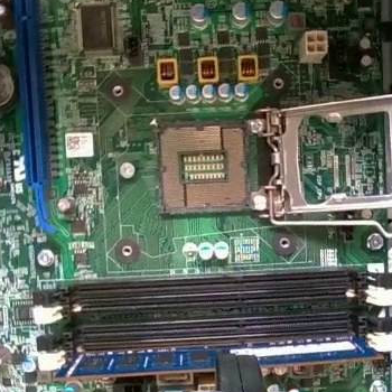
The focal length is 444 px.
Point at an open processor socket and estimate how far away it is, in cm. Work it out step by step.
Location: (204, 172)
Endpoints: (202, 125), (205, 212)
Span in pixels = √((205 − 202)² + (212 − 125)²) = 87 px
Actual span ≈ 4.1 cm
Depth = focal length × actual span / span in pixels = 444 × 4.1 / 87 = 20.9 cm
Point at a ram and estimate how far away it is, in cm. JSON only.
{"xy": [149, 362], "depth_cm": 19.0}
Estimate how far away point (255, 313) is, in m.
0.209
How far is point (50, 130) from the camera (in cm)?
20.8
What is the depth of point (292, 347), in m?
0.192
